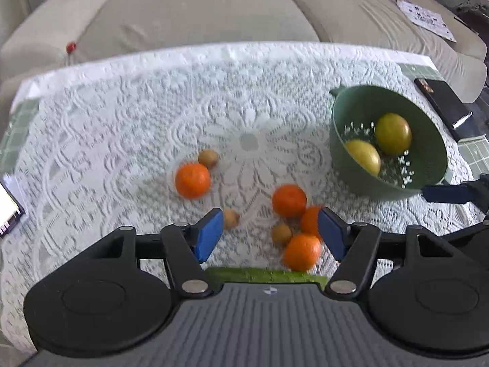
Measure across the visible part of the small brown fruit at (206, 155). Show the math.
Real size ~ 2.8 cm
Edges: (200, 152), (217, 163)
Size in pixels = sqrt((217 - 200)**2 + (163 - 152)**2) = 20 px
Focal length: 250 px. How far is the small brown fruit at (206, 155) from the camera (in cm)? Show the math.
Depth = focal length * real size / size in pixels = 250 * 2.8 / 20 = 35.0 cm
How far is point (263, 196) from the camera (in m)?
0.334
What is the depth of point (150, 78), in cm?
44.5
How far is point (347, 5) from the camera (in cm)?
79.1
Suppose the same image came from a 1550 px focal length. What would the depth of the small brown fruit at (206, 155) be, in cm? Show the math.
Depth = focal length * real size / size in pixels = 1550 * 2.8 / 20 = 217.0 cm
